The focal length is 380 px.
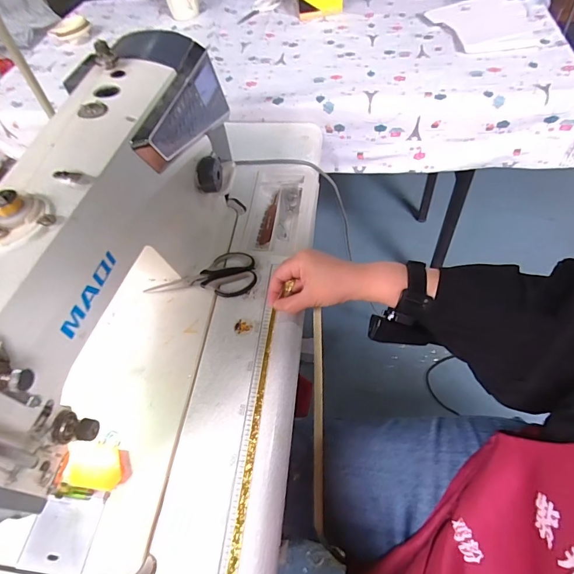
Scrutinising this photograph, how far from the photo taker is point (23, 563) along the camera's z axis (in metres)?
0.345

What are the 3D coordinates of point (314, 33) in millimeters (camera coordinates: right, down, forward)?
(61, -571, 860)

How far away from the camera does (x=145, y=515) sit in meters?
0.365

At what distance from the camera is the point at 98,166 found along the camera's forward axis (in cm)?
32.8

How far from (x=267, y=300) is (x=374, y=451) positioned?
0.232 meters

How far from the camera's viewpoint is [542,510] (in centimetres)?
26.2

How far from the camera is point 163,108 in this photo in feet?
1.326

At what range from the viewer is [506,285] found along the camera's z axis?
395 mm

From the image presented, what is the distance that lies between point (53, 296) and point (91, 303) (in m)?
0.035

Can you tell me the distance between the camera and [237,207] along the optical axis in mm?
593

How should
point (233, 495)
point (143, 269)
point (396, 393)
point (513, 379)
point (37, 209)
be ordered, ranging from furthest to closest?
1. point (396, 393)
2. point (143, 269)
3. point (513, 379)
4. point (233, 495)
5. point (37, 209)

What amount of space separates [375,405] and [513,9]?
0.983 meters

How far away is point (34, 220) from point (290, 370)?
292mm

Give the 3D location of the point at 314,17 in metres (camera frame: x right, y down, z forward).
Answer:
(0.065, -0.630, 0.893)

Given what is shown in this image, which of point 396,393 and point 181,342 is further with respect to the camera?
point 396,393

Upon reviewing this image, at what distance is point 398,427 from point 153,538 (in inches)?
12.47

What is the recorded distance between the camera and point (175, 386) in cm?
43.9

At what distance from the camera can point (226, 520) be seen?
0.351 meters

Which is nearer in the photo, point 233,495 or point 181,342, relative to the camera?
point 233,495

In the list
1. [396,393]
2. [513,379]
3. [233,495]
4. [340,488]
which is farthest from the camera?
[396,393]

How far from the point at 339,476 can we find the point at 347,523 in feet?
0.182

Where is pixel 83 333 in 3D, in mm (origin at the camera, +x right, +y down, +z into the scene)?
(-163, 38, 305)

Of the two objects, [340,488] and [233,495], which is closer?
[233,495]
